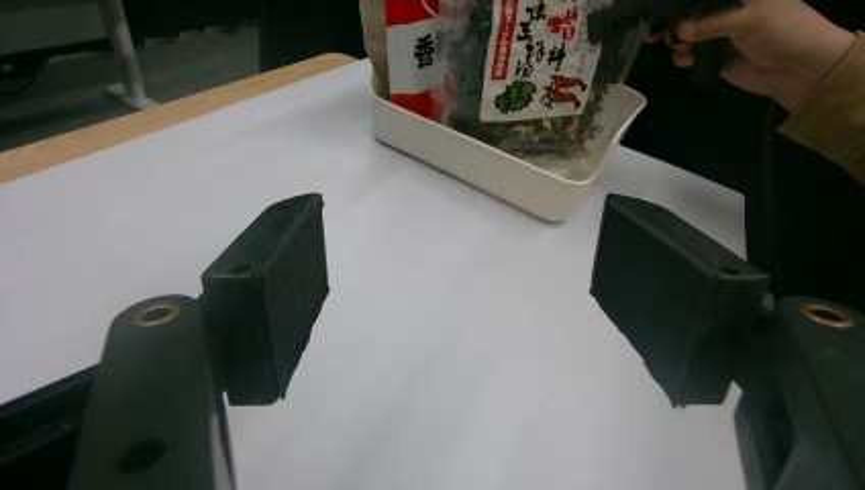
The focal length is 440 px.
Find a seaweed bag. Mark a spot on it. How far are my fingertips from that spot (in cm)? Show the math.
Where the fingertips would meet: at (472, 270), depth ≈ 11.2 cm
Seaweed bag: at (527, 76), depth ≈ 36.0 cm
Forward = object depth - fingertip depth = 36.0 - 11.2 = 24.8 cm
Right of the fingertips ≈ 6.9 cm
Down from the fingertips ≈ -14.3 cm
Straight-line distance = sqrt(forward^2 + right^2 + down^2) = sqrt(24.8^2 + 6.9^2 + (-14.3)^2) = 29.4 cm
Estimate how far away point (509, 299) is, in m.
0.313
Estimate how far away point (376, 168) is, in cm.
41.1
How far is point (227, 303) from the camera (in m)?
0.073
